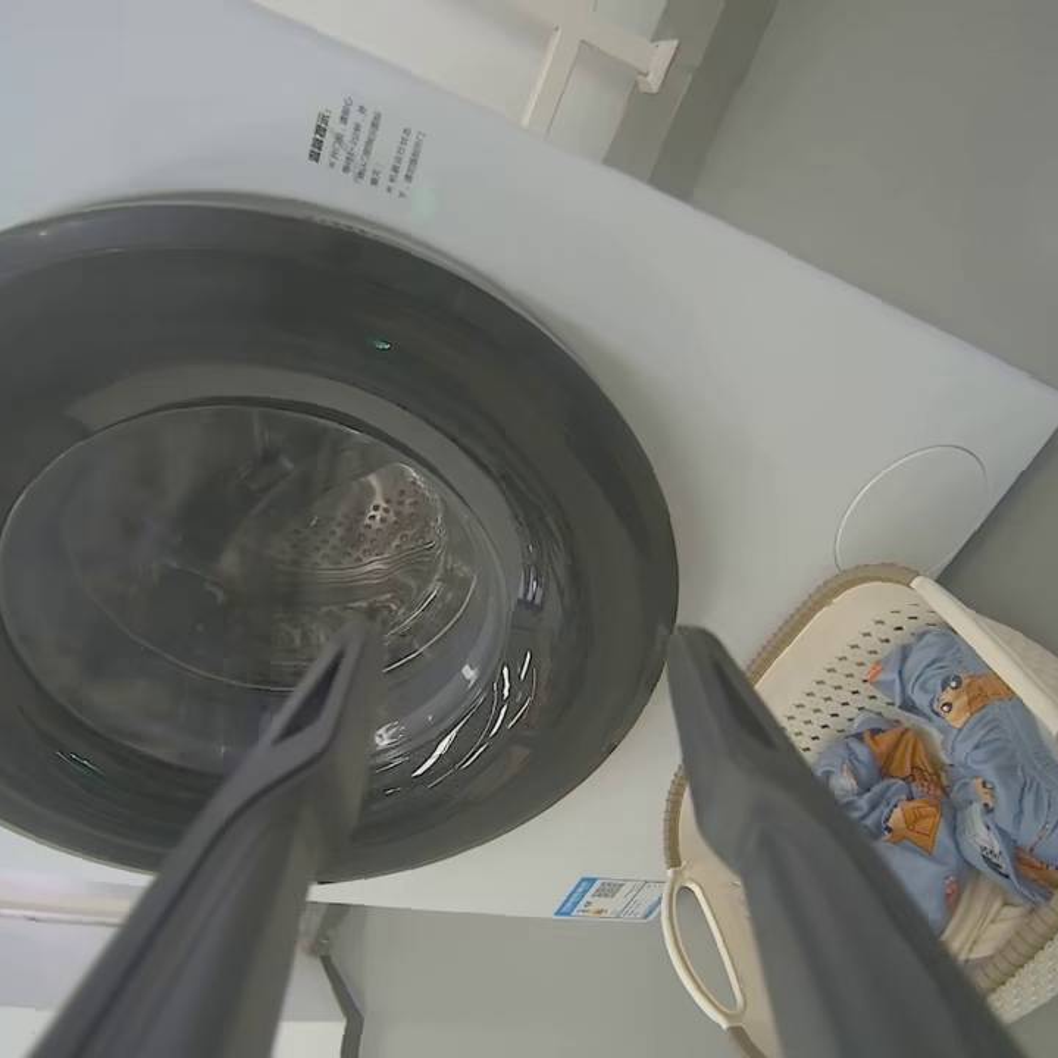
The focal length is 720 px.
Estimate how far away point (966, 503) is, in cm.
48.3
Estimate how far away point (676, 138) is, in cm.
103.5
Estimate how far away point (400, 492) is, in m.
0.46
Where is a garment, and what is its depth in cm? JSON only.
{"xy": [880, 773], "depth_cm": 49.6}
